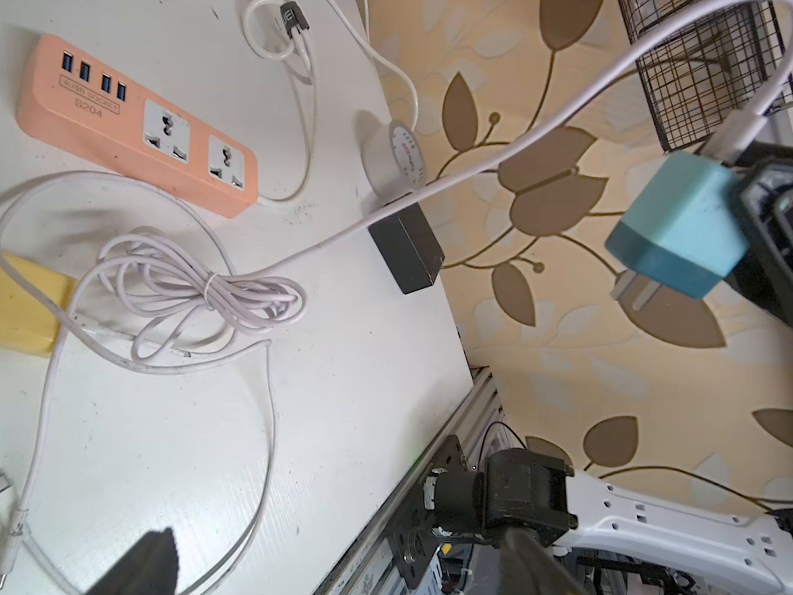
1. Suppose the teal charger and a cup placed at the exact middle of the image trade positions. Which way does the teal charger travel, right or left?
Left.
2. Would you need to add to the orange power strip's x-coordinate to reach the centre's x?
Yes.
3. If you stuck a marker halfway between the orange power strip and the teal charger, which side of the marker would the orange power strip be on, right or left?
Left.
4. A scanner reads this picture one horizontal line at a time, beginning with the bottom line. Which of the teal charger or the orange power strip does it reach first?
The teal charger.
